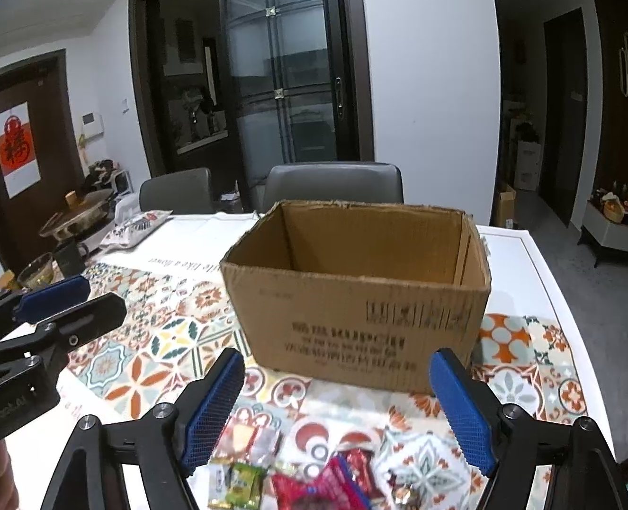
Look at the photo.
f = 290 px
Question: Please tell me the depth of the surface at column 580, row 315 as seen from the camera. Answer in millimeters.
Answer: 1087 millimeters.

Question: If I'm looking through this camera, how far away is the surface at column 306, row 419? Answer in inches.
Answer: 10.5 inches.

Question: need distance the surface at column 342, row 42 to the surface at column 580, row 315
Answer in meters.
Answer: 1.912 meters.

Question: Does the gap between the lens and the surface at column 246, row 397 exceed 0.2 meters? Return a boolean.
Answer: True

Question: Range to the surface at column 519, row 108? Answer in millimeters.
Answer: 2618 millimeters.

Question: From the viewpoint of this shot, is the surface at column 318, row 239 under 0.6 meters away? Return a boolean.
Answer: True

